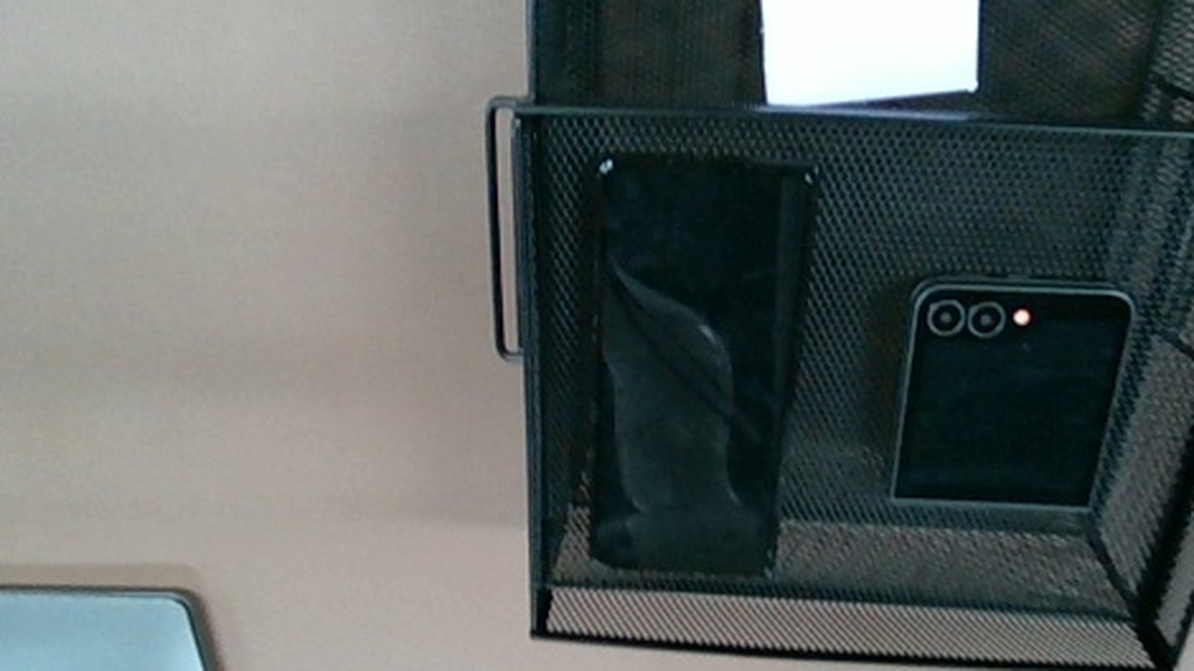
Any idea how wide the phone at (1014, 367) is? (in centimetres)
7.3 cm

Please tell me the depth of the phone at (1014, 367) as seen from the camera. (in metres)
0.335 m

